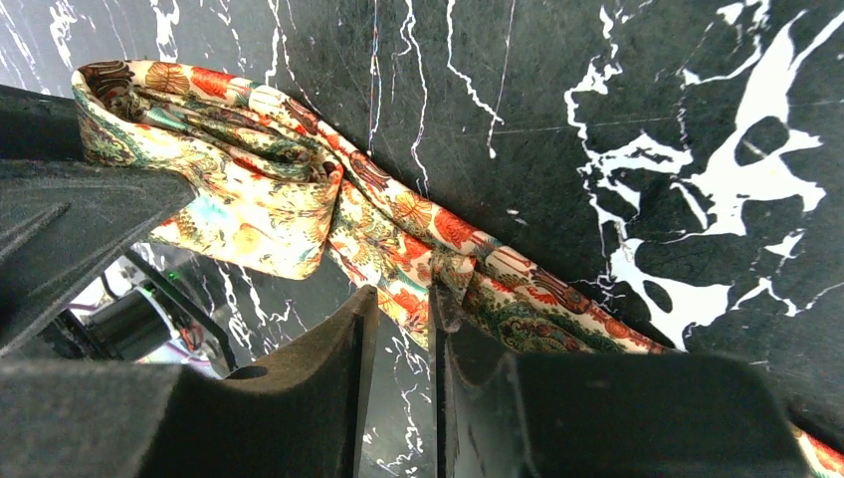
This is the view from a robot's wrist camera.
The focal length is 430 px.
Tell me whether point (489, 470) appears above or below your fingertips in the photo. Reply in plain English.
Point (489, 470) appears below the fingertips in the photo.
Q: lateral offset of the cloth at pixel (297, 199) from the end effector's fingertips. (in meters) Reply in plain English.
The arm's lateral step to align the jaws with the cloth at pixel (297, 199) is 0.032 meters left.
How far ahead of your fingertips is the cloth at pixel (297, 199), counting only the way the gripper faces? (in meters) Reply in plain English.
The forward offset of the cloth at pixel (297, 199) from the gripper's fingertips along the gripper's pointing direction is 0.018 meters.
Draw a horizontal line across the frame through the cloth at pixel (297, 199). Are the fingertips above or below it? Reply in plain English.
The fingertips appear below the cloth at pixel (297, 199) in the frame.
